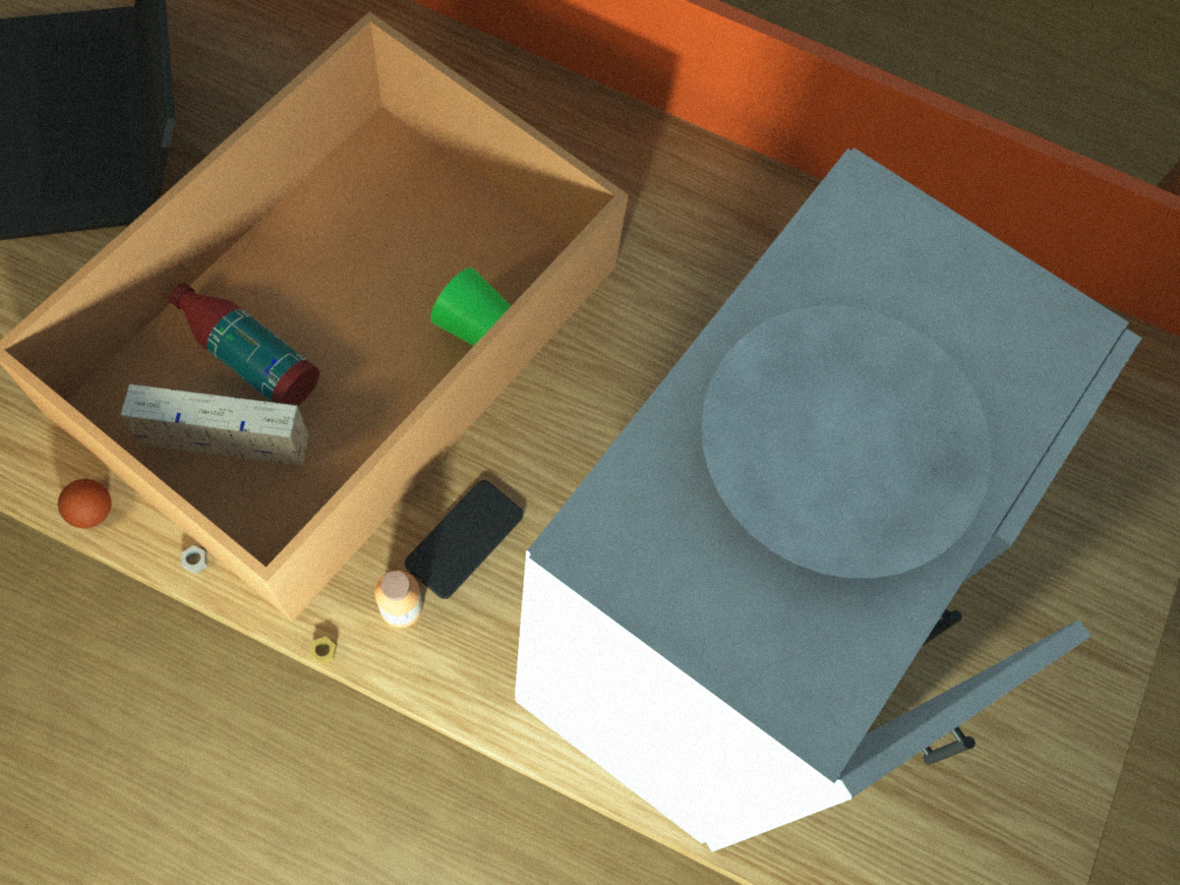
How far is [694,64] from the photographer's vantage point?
159.3 cm

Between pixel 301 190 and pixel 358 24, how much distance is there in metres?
0.228

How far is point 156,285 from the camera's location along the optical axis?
58.69 inches

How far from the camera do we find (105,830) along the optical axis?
1901mm

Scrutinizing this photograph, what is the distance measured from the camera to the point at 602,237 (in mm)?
1472

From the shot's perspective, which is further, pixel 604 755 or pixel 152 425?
pixel 152 425

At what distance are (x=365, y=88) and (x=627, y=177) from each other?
0.360 metres

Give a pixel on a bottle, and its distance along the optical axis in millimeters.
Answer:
(247,346), 1457 millimeters

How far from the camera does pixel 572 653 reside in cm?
101.3

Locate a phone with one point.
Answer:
(463,539)

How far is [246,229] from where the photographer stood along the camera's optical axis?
62.20 inches

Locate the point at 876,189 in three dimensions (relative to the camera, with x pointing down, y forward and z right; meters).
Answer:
(-0.202, 0.995, 0.229)

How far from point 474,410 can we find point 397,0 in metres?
0.647

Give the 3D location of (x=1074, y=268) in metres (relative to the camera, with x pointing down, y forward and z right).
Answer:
(-0.224, 1.606, 0.625)

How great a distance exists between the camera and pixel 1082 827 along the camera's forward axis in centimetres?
138.8

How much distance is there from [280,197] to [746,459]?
93.1 centimetres

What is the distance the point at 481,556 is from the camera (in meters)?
1.445

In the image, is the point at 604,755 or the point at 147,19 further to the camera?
the point at 147,19
